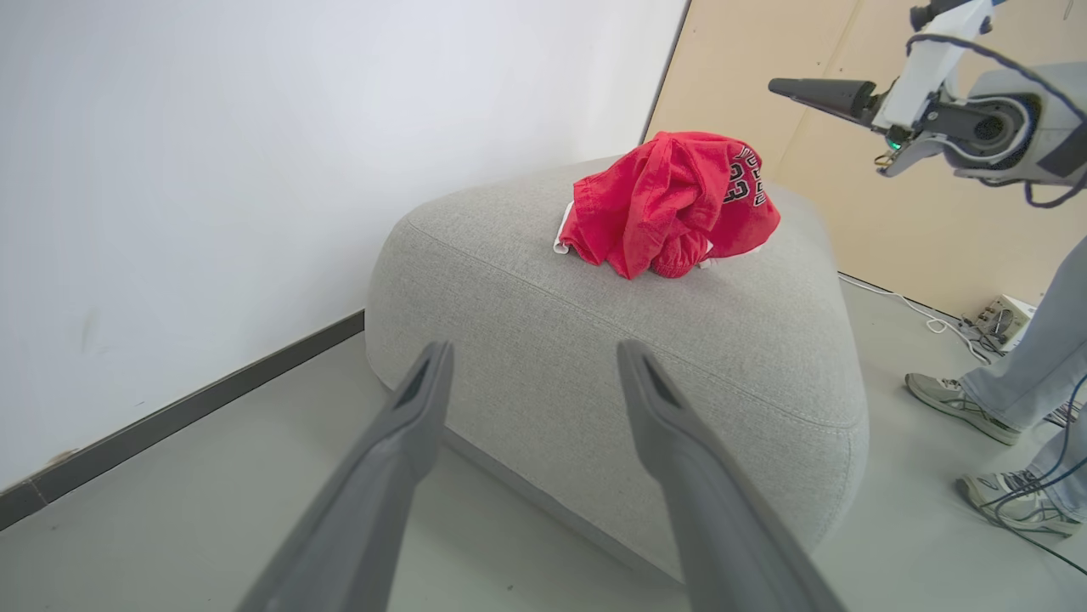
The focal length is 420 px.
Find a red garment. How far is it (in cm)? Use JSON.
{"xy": [677, 201], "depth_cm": 35.1}
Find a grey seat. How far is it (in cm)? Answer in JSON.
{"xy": [741, 324], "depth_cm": 38.0}
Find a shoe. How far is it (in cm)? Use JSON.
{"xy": [941, 393], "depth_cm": 100.1}
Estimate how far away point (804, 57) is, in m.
1.499
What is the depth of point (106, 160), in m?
0.367
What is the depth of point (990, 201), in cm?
142.0
